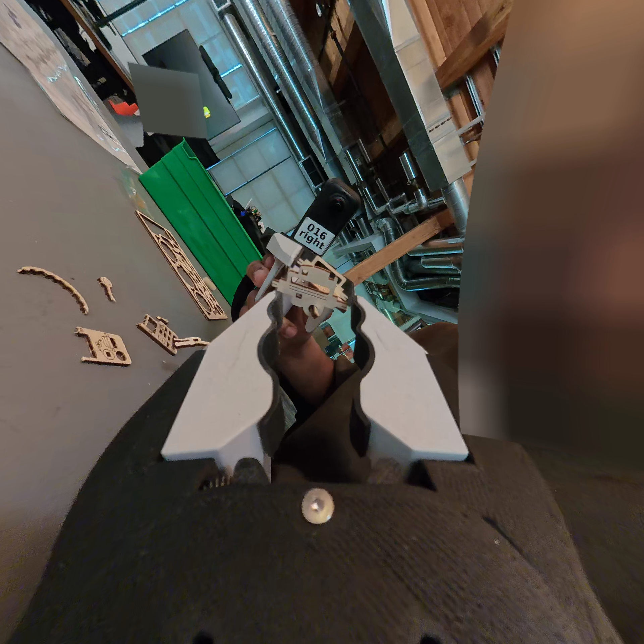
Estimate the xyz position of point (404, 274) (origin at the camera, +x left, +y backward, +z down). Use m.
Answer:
(-1.322, -4.339, -0.762)

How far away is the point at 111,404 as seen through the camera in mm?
142

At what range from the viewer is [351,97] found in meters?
4.172

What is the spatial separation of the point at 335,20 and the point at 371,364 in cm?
549.0

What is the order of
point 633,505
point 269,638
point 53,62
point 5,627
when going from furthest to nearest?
point 53,62
point 633,505
point 5,627
point 269,638

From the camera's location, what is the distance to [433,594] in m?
0.040

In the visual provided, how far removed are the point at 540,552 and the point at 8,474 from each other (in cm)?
14.8

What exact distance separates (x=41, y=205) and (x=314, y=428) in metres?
0.309

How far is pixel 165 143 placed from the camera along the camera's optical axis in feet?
8.741

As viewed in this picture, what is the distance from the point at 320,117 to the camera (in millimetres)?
4407

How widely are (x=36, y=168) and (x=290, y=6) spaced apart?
6.005 metres

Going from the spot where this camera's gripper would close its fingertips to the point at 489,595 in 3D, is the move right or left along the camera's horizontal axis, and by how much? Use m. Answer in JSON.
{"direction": "right", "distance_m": 0.025}

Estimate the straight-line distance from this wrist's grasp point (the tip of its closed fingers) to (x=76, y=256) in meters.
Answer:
0.176

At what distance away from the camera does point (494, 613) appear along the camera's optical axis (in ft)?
0.127

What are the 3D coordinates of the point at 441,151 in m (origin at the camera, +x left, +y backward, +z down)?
(-1.068, -2.407, -1.519)

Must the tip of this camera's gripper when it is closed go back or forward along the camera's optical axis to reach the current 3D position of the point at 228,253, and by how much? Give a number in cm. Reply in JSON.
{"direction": "forward", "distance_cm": 34.2}

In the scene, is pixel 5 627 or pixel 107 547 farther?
pixel 5 627

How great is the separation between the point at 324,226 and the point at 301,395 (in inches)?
9.70

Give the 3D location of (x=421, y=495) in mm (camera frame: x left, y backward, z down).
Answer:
(-19, -52, 33)

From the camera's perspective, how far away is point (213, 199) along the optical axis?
47.0 cm

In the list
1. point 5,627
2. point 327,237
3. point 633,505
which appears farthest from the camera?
point 327,237

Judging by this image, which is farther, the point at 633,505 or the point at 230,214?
the point at 230,214

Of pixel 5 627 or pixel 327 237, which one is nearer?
pixel 5 627

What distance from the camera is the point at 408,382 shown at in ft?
0.268

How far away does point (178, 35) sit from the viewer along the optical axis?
4165 millimetres

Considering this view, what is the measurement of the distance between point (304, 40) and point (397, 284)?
12.510ft

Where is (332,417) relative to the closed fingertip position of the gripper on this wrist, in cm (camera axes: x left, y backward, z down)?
(-1.3, -17.3, 12.9)
